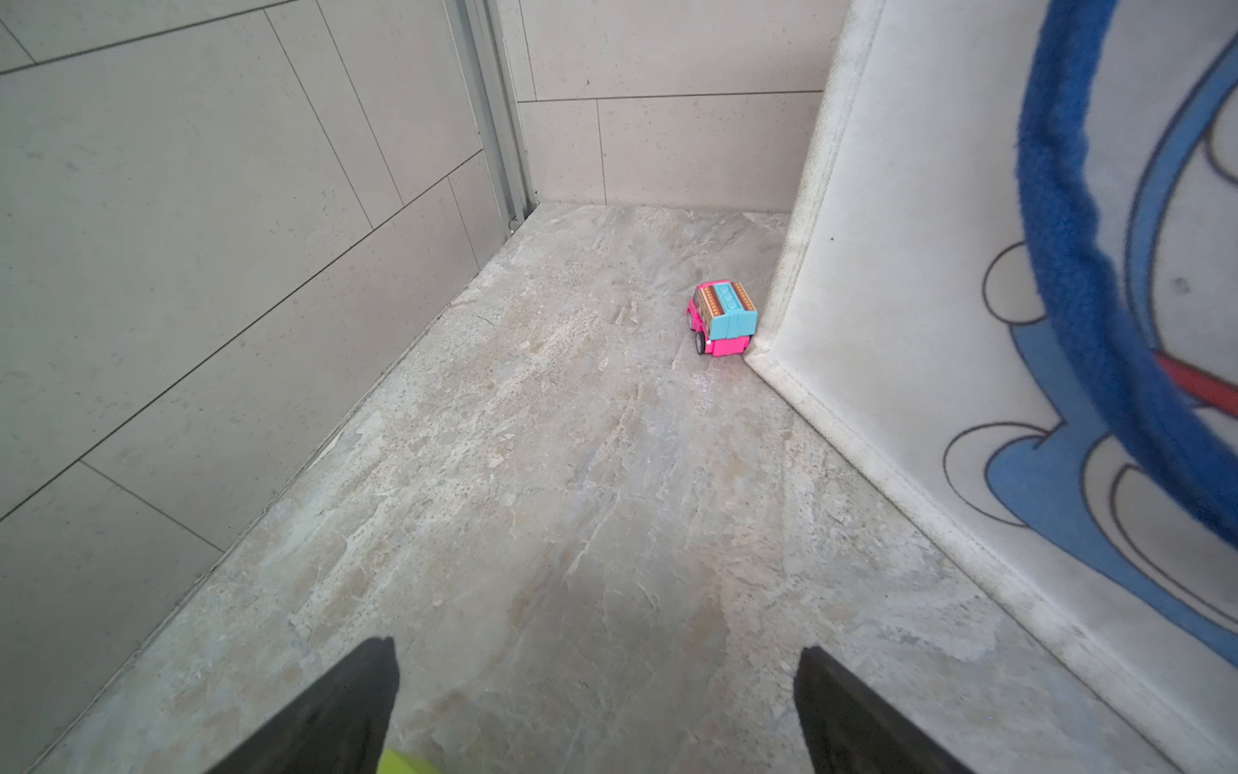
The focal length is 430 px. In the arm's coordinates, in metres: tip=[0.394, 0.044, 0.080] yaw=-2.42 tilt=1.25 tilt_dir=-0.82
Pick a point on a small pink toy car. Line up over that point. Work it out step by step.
Small pink toy car: pixel (719, 307)
Where the gripper would land: (629, 719)
Gap right in the picture: about 0.058 m
Gap up in the picture: about 0.163 m
Picture right, in the arm's axes = (cos(yaw), sin(yaw)) = (cos(-2.42), sin(-2.42)) = (-0.751, -0.661)
Picture up, in the arm's axes = (-sin(yaw), cos(yaw)) = (0.661, -0.751)
Move = gap right * picture right + gap up * picture up = 0.058 * (-0.751, -0.661) + 0.163 * (0.661, -0.751) = (0.064, -0.161) m
Target = tip + move = (0.394, 0.044) + (0.064, -0.161) = (0.458, -0.117) m
Distance to move = sqrt(0.064^2 + (-0.161)^2) = 0.173 m
Lined up already (within 0.02 m)? 0.173 >= 0.02, so no
